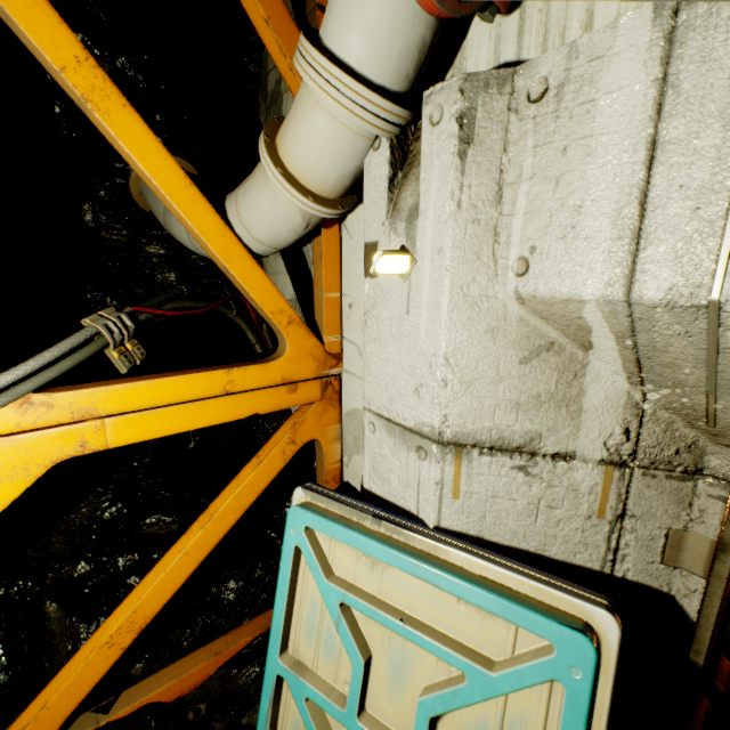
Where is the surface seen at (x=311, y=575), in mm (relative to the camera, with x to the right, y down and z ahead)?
(-297, 1177, 2041)

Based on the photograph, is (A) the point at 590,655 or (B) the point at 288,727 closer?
(A) the point at 590,655

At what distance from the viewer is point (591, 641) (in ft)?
4.25

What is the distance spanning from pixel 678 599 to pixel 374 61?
275 centimetres

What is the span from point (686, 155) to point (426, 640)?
2005mm

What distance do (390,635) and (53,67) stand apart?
325cm

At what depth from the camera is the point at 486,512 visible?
1.83 meters

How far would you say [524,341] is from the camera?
63.0 inches

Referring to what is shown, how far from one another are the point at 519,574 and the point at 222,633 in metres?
2.99

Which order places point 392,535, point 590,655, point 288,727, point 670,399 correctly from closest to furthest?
1. point 590,655
2. point 670,399
3. point 392,535
4. point 288,727

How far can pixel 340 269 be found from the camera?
299cm

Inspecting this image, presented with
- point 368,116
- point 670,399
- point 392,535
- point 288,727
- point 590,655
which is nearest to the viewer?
point 590,655

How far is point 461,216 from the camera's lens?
155cm

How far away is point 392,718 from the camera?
68.5 inches

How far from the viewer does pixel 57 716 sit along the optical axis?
2.35 m

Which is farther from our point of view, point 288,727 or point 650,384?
point 288,727

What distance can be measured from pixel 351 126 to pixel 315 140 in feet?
0.65

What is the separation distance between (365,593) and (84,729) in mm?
2428

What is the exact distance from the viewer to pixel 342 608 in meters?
1.86

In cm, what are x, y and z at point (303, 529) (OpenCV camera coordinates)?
(-33, 90, 200)

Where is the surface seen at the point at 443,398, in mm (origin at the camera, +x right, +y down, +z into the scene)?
(375, 162, 1753)

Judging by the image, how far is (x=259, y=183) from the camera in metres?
2.13

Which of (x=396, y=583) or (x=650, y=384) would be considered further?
(x=396, y=583)
